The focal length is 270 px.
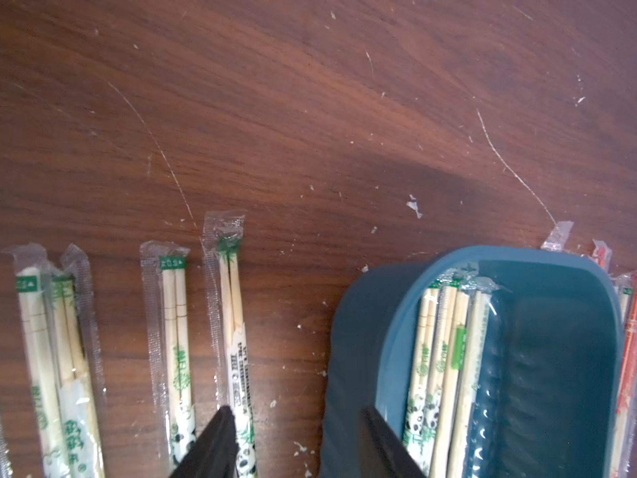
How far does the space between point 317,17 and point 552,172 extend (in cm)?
22.6

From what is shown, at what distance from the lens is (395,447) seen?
0.07 m

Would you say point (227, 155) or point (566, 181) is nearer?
point (227, 155)

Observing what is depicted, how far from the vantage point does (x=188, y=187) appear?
13.0cm

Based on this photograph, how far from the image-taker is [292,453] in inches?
5.91

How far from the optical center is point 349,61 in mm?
169

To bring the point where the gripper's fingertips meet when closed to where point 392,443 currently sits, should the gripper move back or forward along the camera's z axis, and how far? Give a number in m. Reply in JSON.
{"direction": "back", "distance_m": 0.018}

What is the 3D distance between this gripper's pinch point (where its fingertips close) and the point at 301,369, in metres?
0.06

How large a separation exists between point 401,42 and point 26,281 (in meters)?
0.23

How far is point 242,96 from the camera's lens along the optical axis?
142mm

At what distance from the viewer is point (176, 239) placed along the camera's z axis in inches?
5.01

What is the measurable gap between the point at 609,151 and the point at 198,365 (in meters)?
0.39

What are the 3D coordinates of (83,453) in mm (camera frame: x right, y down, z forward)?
(-107, 91, 106)

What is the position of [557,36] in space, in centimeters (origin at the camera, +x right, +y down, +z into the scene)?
(19.1, -15.2, 24.9)

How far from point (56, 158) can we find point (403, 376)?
218 mm

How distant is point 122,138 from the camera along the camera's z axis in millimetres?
118

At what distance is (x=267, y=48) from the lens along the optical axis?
0.15 meters

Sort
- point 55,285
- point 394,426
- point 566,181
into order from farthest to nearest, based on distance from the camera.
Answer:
point 566,181 > point 394,426 > point 55,285

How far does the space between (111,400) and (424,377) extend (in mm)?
182

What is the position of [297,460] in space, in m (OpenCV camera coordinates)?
(-0.013, 0.124, 0.152)

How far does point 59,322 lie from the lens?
10.4 centimetres

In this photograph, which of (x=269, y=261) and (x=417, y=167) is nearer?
(x=269, y=261)

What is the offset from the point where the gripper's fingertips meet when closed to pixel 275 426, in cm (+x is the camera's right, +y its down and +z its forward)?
(-1.6, 4.4, 5.5)

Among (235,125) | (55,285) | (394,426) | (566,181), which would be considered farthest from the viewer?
(566,181)

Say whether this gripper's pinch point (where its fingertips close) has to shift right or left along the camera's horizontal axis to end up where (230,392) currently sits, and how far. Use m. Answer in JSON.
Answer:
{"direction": "left", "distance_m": 0.038}

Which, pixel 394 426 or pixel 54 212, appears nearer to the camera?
pixel 54 212

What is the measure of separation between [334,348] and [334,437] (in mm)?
45
